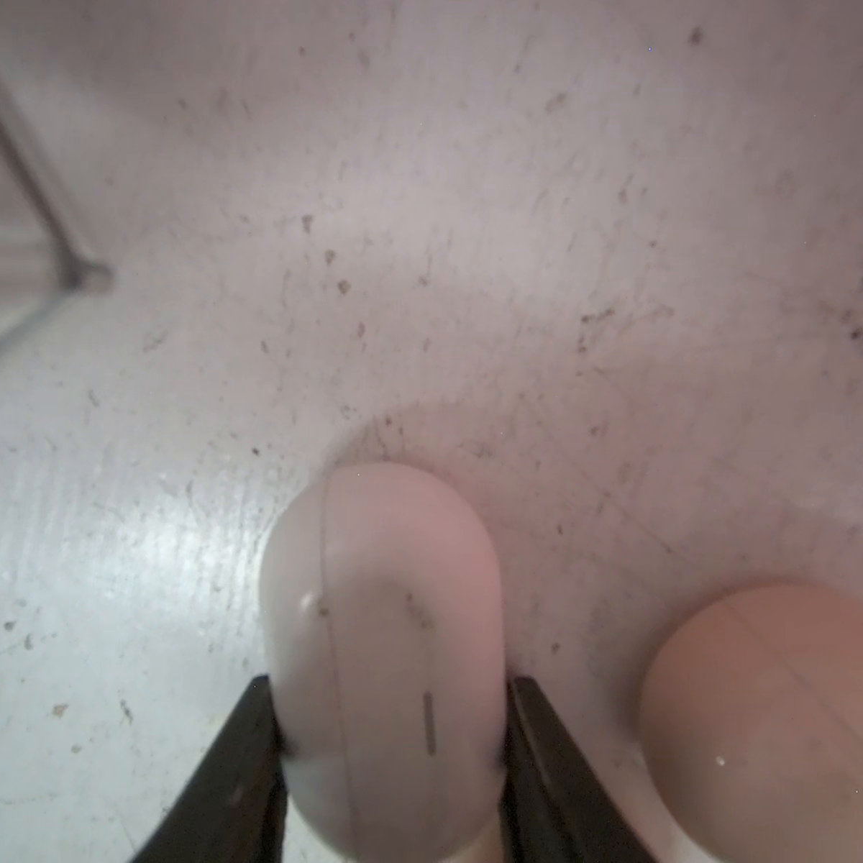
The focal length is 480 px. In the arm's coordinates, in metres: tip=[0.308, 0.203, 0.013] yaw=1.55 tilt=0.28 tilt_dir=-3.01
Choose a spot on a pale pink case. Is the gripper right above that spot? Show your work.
Pale pink case: pixel (811, 718)
Where the gripper would land: (406, 706)
Error right in the image ≈ 0.064 m
Error up in the image ≈ 0.012 m (measured in the arm's xy plane; from this camera angle, the point appears below the landing spot)
Image right, in the arm's axes = (cos(yaw), sin(yaw)) = (cos(1.55), sin(1.55)) = (0.021, 1.000)
Image up, in the arm's axes = (-sin(yaw), cos(yaw)) = (-1.000, 0.021)
Move = error right × image right + error up × image up = 0.064 × (0.021, 1.000) + 0.012 × (-1.000, 0.021) = (-0.011, 0.064) m
Target = tip + move = (0.308, 0.203) + (-0.011, 0.064) = (0.297, 0.267) m
Distance to move = √((-0.011)² + 0.064²) = 0.065 m
Lined up (within 0.02 m)? 0.065 ≥ 0.02, so no
